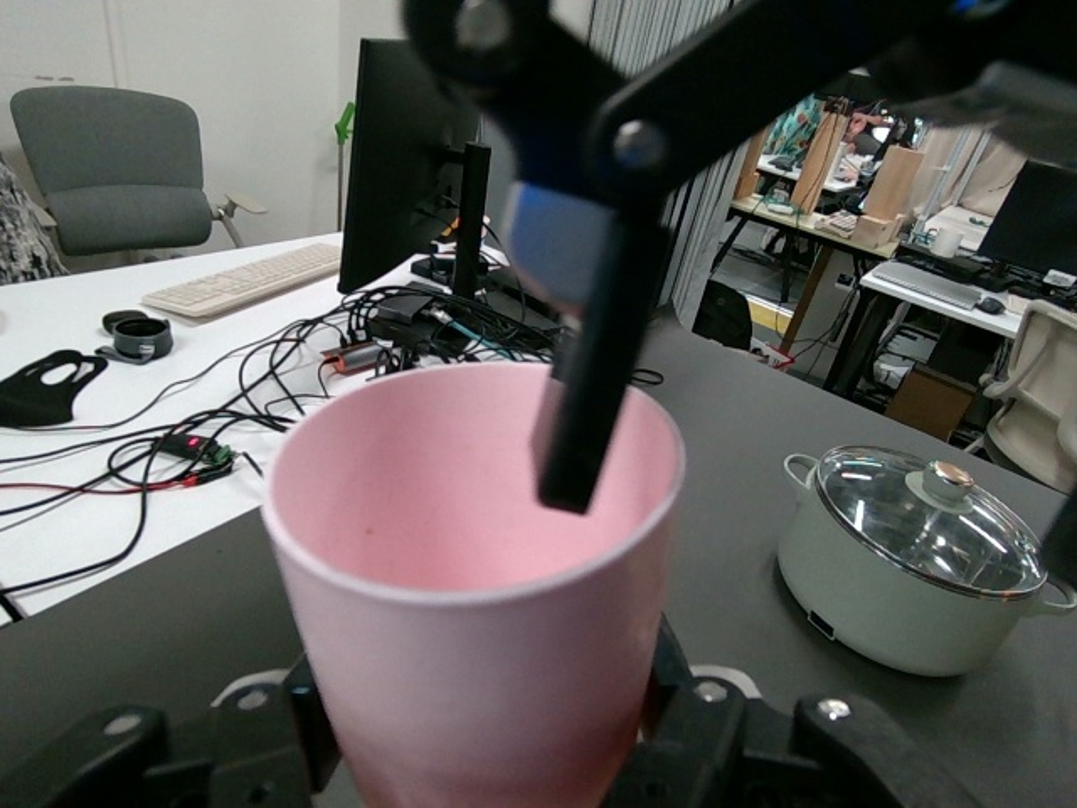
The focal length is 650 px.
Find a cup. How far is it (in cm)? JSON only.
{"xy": [477, 621], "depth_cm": 8.0}
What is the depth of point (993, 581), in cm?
61.6
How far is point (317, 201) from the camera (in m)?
2.570
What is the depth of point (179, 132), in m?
1.877
